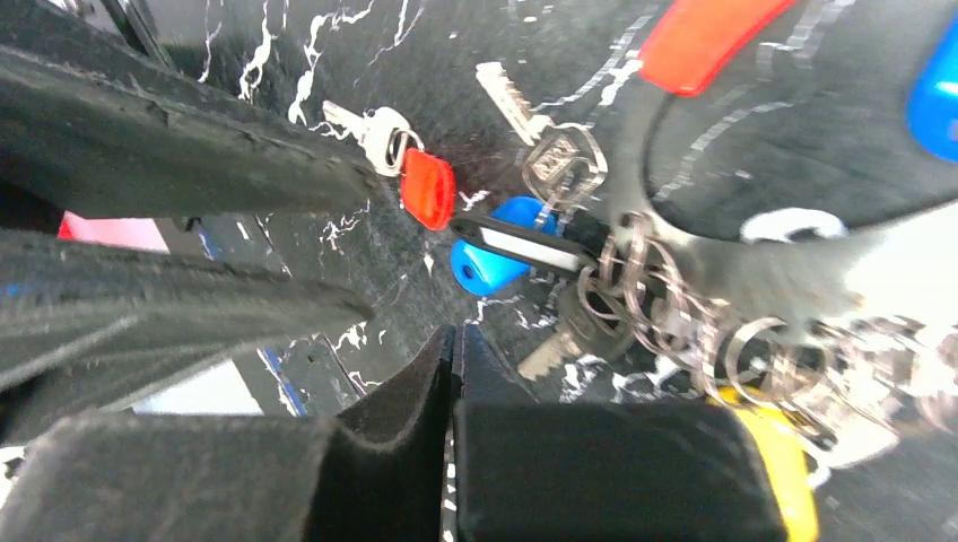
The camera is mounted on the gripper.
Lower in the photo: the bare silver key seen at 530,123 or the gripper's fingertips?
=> the gripper's fingertips
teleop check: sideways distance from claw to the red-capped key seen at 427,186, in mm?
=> left: 9 millimetres
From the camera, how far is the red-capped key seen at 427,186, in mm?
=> 168 millimetres
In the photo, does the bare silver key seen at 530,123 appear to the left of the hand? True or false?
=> false
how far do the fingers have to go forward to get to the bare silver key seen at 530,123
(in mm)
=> 48 millimetres
